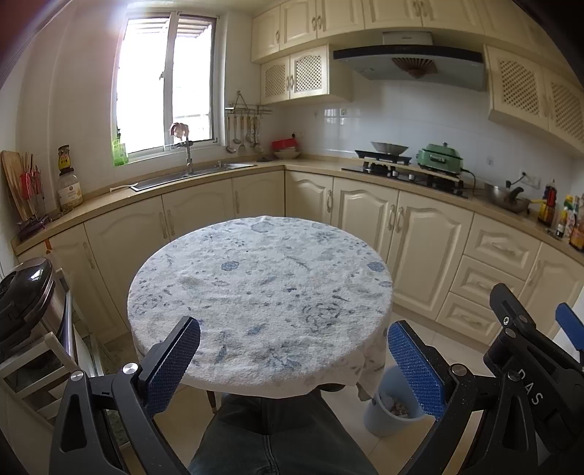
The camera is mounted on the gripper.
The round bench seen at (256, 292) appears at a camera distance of 39.5 cm.
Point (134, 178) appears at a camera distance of 120.4 cm.
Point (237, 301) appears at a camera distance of 37.2 cm.
